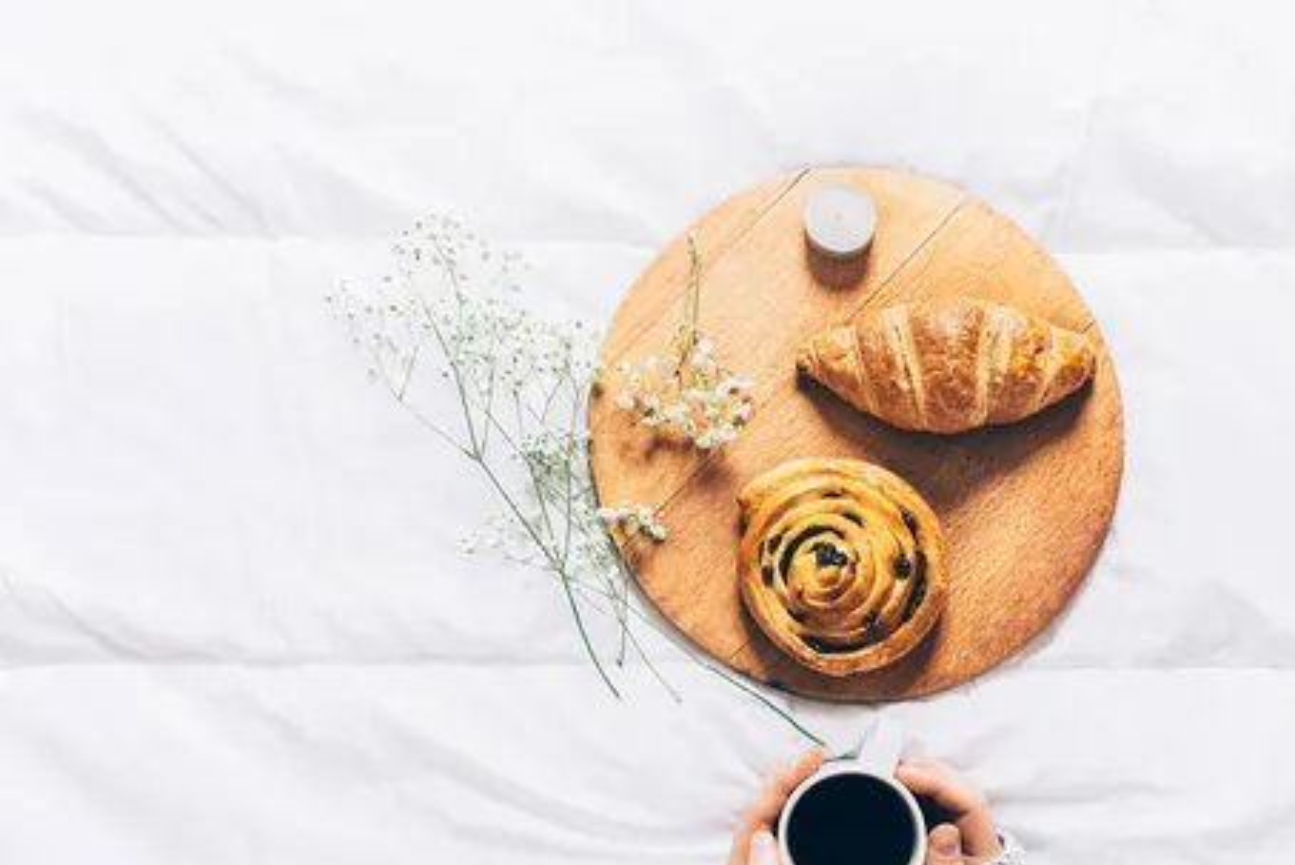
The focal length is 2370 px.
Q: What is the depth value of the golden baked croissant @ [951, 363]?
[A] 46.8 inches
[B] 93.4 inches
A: [A]
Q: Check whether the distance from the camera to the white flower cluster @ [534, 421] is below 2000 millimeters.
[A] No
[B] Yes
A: [B]
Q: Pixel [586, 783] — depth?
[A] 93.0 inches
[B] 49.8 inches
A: [B]
